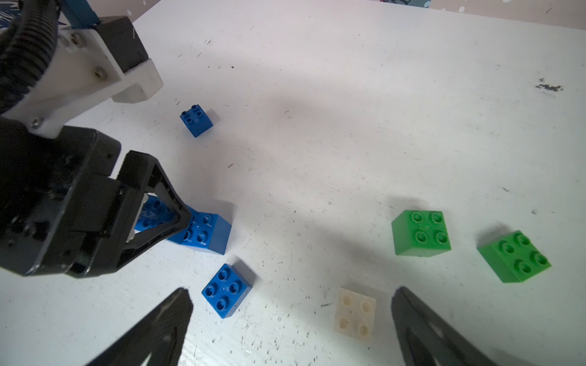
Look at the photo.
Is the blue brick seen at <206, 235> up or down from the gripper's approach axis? Down.
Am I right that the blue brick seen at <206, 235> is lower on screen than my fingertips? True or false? False.
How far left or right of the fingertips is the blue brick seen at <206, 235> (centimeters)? Left: 8.2 cm.
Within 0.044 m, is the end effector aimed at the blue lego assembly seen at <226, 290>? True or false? False.
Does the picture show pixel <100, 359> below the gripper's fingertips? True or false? True.
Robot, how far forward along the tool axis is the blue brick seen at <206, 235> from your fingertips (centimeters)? 9.0 cm.
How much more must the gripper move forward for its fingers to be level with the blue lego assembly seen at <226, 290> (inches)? 2.6 in.
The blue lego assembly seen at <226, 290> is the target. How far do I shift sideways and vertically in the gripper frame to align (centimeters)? Left: 6.1 cm / down: 8.3 cm.
